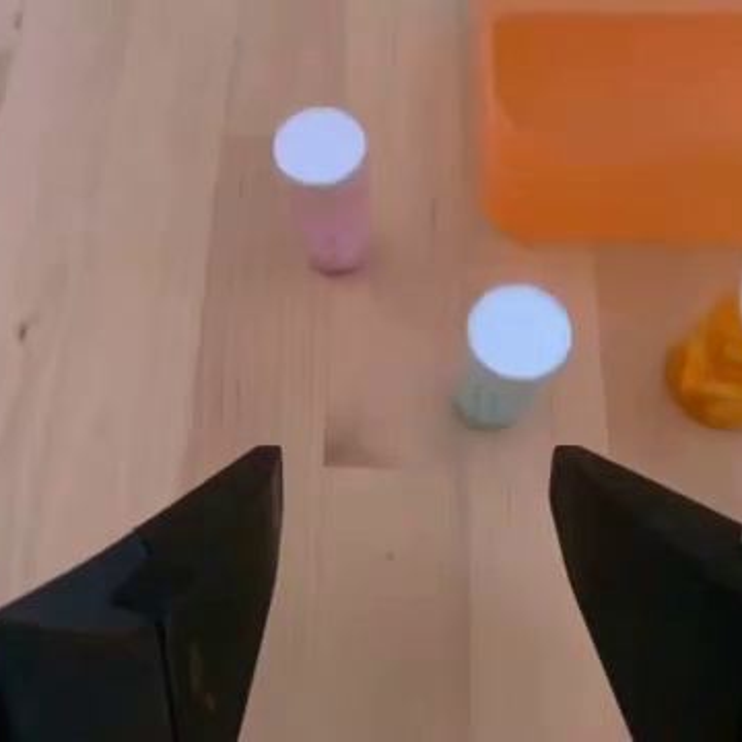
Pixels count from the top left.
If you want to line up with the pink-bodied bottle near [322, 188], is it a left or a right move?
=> left
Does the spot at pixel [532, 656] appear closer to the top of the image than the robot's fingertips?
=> no
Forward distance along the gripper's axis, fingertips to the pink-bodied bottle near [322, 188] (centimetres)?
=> 9.7cm
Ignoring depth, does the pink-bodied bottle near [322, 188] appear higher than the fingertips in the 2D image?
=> yes
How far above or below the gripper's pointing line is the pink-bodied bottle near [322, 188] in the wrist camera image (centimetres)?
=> up by 3.8cm
